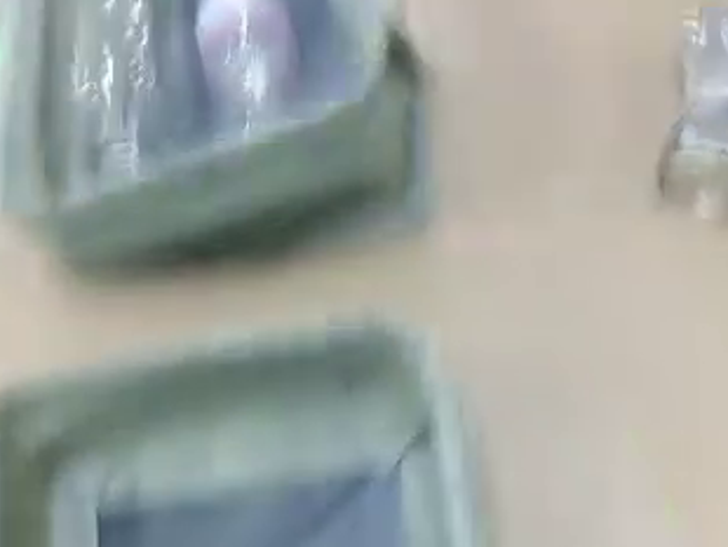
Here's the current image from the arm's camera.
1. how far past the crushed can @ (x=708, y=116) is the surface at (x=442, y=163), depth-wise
Approximately 6.4 centimetres.
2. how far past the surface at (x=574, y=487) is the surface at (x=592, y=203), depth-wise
Approximately 6.3 centimetres.
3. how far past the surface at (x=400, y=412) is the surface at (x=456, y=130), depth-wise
Approximately 9.0 centimetres.
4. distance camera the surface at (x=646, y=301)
Approximately 42.1 centimetres.
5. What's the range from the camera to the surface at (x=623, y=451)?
Approximately 39.0 centimetres.
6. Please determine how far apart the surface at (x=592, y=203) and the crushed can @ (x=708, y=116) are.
Approximately 7.9 centimetres.
